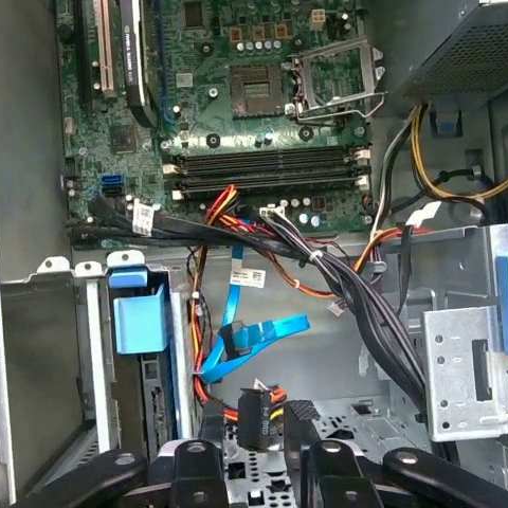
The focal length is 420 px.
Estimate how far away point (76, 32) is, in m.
0.34
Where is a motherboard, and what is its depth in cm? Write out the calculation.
Location: (193, 97)
Edges: (64, 118), (365, 118)
Size in the image = 365 - 64 = 301 px
Physical size: about 24.2 cm
Distance = focal length * physical size / size in the image = 420 * 24.2 / 301 = 33.8 cm
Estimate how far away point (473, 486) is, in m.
0.09
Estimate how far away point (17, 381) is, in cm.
24.1
